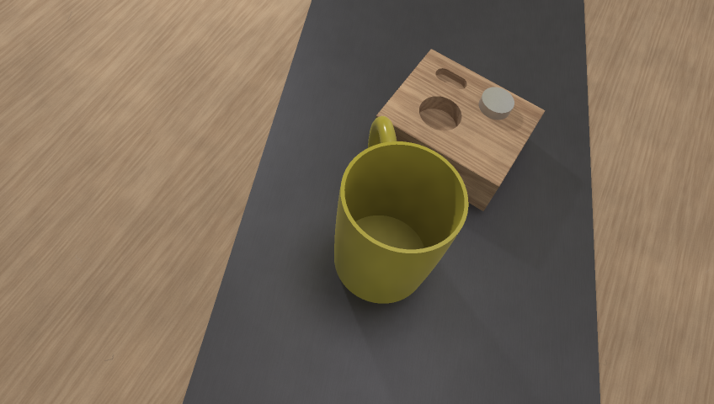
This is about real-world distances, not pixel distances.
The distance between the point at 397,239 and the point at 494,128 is 11 centimetres.
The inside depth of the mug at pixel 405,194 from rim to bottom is 8 centimetres.
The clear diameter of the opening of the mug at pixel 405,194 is 7 centimetres.
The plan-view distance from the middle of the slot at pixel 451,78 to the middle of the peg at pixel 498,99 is 4 centimetres.
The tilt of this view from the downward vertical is 31°.
